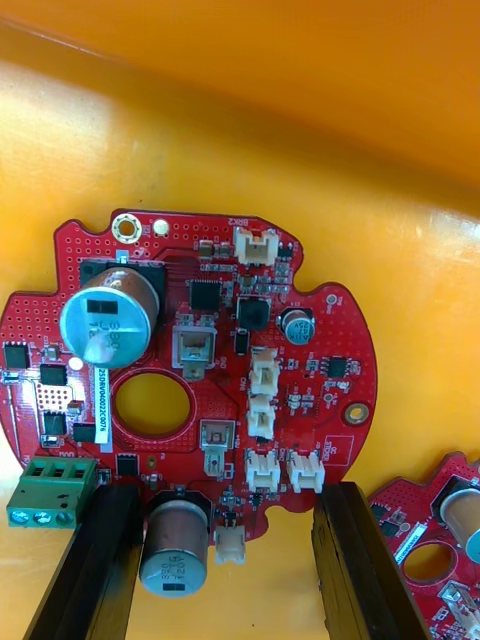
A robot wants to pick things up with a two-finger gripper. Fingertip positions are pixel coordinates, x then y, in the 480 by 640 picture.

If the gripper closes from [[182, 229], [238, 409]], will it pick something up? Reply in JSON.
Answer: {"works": false, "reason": "slips"}

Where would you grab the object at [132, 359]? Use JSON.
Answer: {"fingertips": [[36, 248], [197, 354]]}

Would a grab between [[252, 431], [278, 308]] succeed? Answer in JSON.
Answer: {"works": false, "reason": "slips"}

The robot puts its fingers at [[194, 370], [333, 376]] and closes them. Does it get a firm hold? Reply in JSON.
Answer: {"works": true}

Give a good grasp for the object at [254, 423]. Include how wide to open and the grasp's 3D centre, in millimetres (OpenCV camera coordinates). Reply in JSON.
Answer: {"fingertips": [[201, 387], [323, 391]], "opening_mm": 28, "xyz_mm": [8, 18, 91]}

